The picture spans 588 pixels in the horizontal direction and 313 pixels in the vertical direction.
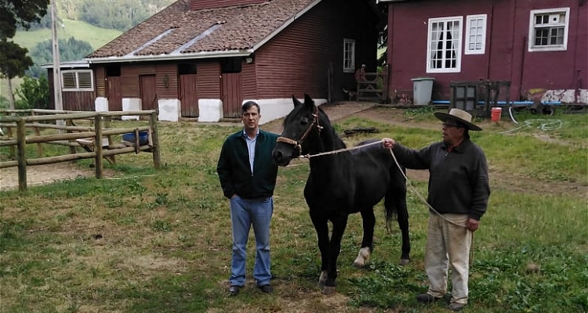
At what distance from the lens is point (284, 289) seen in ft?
15.5

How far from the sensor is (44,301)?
4359 mm

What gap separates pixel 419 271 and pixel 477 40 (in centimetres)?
1445

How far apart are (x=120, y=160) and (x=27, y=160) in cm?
378

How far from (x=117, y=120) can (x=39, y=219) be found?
1663cm

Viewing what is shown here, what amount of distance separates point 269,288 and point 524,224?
386 cm

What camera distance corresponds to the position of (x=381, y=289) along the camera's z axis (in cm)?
459

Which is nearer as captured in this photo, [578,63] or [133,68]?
[578,63]

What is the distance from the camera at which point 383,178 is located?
527 cm

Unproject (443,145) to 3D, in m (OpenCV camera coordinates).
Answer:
(1.28, -0.10, 4.14)

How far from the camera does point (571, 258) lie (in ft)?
16.9

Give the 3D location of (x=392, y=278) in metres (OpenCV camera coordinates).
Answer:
(0.99, 1.23, 4.87)

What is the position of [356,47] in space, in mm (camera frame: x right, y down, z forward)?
(3191, -5600, 24703)

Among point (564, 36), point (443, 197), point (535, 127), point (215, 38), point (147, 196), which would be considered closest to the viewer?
point (443, 197)

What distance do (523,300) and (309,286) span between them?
193cm

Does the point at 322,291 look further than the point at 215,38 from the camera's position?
No

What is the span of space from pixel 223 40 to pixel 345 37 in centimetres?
695

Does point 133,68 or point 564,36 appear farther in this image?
point 133,68

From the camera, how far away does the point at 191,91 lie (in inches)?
825

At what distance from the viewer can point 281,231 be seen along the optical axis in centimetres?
660

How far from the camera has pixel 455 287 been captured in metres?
4.15

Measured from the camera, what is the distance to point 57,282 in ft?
15.7

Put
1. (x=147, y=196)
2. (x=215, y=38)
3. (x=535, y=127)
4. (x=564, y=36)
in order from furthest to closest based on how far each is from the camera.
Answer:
(x=215, y=38)
(x=564, y=36)
(x=535, y=127)
(x=147, y=196)
